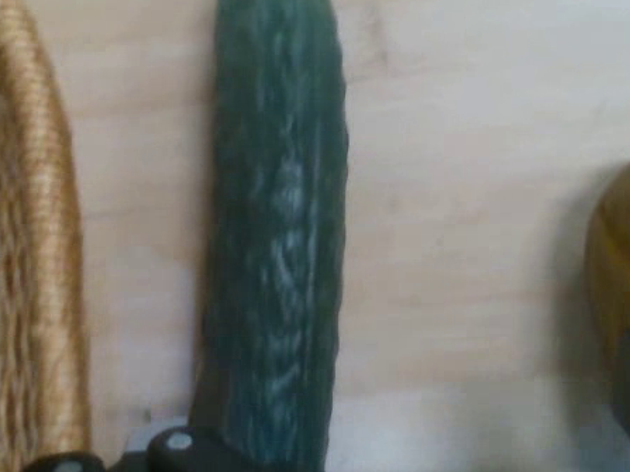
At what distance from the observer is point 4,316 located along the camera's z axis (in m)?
0.26

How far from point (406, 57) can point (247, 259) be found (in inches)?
3.46

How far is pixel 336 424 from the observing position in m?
0.25

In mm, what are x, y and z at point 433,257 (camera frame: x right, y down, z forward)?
(35, 6, 257)

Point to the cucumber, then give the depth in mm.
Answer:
(278, 212), 228 mm

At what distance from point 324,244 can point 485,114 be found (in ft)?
0.23

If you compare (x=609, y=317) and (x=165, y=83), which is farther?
(x=165, y=83)

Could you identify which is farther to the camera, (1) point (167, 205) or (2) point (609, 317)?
(1) point (167, 205)

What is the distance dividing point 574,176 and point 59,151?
14.9 centimetres

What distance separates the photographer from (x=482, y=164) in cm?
26.1

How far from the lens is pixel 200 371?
0.23 metres

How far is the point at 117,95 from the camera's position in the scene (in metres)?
0.27

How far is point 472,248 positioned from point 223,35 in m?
0.10

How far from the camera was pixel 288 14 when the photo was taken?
241 mm

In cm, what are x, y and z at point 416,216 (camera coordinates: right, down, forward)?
(3.1, -0.6, 26.0)

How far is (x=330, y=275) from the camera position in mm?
231

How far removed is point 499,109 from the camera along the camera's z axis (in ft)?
0.87
